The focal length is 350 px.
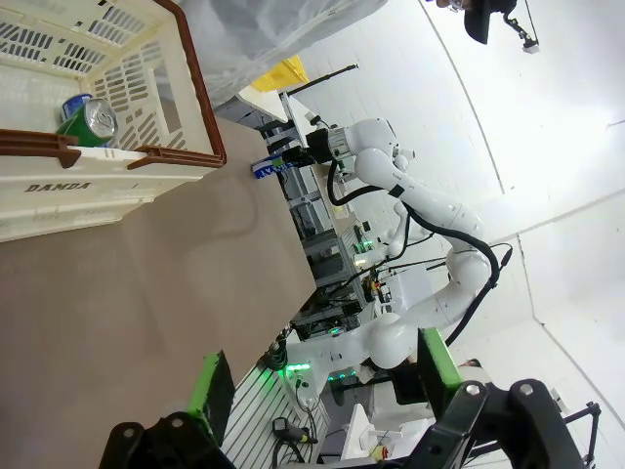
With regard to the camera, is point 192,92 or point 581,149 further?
point 581,149

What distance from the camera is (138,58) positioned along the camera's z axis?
413 mm

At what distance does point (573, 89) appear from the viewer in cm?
305.2

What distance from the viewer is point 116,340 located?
0.439m

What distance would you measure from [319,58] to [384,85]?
80.5cm

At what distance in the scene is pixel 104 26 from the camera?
348mm

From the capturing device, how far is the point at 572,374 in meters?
2.644

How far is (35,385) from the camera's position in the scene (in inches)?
11.04

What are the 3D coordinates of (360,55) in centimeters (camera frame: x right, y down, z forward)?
(61.0, -211.0, 358.5)

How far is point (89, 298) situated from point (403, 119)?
12.605ft

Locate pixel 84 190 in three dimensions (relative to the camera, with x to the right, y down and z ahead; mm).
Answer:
(-206, -49, 282)

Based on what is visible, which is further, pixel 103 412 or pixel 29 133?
pixel 103 412

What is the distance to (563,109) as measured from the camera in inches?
124.71

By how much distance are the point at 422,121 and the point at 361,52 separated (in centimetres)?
104.4

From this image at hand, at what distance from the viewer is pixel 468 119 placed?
3.518 metres

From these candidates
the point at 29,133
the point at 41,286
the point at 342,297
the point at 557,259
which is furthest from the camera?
the point at 557,259

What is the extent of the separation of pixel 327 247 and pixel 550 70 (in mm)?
3358
